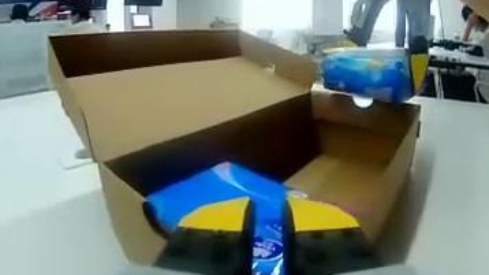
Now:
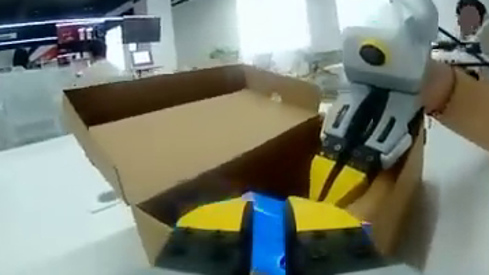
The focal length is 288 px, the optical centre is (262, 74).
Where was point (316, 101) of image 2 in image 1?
[310, 78]
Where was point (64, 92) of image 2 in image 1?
[49, 39]
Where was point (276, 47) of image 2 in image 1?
[277, 25]
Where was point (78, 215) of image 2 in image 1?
[53, 171]
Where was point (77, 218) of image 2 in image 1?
[51, 174]
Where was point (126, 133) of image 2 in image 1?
[107, 87]
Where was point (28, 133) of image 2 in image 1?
[17, 86]
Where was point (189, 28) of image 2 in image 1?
out of view
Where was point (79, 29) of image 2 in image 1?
out of view
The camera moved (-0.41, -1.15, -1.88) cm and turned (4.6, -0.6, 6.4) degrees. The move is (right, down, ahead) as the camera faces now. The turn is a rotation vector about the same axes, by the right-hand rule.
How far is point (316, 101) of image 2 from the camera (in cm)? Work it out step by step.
Same point in image 1: (310, 78)
Lens distortion: small
Without the rotation = (310, 78) rotated by (-4.6, 0.6, -6.4) degrees = (315, 96)
Shift in y = 96 − 101 = -5 px, too small to triangulate
Depth ≈ 40.8 cm
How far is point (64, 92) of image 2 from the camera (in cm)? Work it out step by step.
Same point in image 1: (49, 39)
Lens distortion: too large to triangulate
Depth ≈ 25.4 cm
